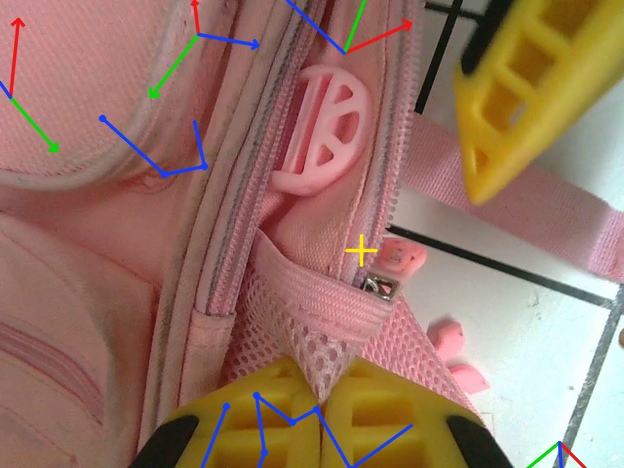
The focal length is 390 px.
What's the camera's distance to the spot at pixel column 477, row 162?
10.6 centimetres.

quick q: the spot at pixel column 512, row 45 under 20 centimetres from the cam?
Yes.

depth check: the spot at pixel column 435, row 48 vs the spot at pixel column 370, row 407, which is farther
The spot at pixel column 435, row 48.

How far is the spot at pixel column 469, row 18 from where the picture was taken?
16.6 centimetres.

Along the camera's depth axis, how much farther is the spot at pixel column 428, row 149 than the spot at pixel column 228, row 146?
7.1 centimetres.

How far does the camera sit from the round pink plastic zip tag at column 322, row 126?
8.9 centimetres.

